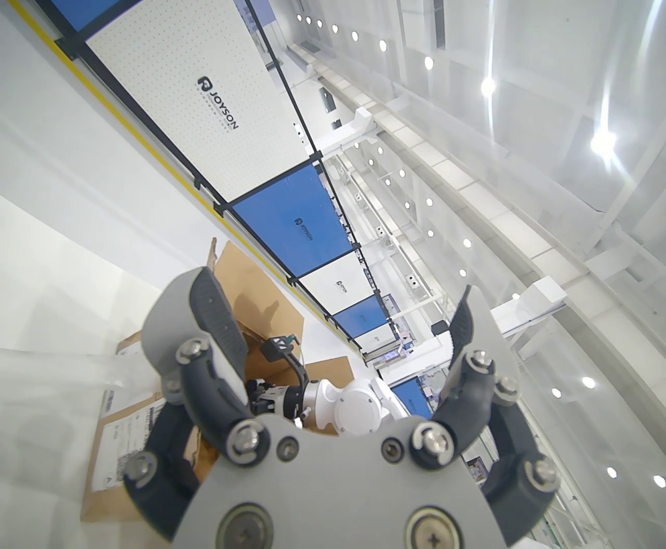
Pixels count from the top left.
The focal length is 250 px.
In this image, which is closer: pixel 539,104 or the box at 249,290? The box at 249,290.
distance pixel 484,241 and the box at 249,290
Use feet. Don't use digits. Twenty-two feet.
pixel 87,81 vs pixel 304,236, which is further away Pixel 304,236.
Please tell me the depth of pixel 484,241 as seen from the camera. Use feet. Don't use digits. Twenty feet.
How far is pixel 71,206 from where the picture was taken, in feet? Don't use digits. Three feet.
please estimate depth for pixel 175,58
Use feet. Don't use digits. Five feet.
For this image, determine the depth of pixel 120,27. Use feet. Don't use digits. Four feet.
